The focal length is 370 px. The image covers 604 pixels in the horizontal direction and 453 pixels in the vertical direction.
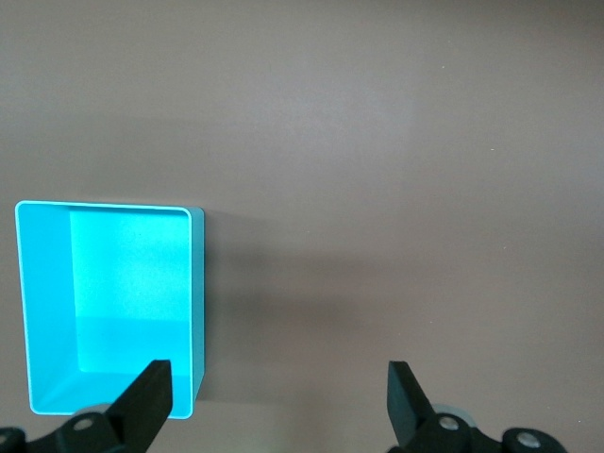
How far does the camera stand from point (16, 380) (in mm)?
643

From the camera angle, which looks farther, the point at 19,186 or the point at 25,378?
the point at 25,378

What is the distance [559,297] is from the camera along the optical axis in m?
0.625

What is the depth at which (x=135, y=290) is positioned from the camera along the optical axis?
24.28 inches

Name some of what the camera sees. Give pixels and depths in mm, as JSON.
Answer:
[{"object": "turquoise bin", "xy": [109, 206], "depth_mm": 516}]

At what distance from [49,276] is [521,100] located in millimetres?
785

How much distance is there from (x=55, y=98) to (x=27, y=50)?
77 mm

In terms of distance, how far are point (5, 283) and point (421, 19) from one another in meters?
0.801

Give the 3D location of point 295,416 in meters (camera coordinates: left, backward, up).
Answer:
(0.016, -0.658, -0.336)

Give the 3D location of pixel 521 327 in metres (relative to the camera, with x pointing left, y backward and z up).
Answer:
(-0.378, -0.633, -0.170)

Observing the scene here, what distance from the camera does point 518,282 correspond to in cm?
62.0

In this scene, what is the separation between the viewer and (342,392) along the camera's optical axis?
650mm

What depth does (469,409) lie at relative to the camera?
65.8cm

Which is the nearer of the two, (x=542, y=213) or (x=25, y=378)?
(x=542, y=213)

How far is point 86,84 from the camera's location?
0.563 metres

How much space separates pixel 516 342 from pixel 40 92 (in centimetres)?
88.9

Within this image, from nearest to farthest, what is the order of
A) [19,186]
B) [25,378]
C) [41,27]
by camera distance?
[41,27], [19,186], [25,378]

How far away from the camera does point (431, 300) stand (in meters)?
0.624
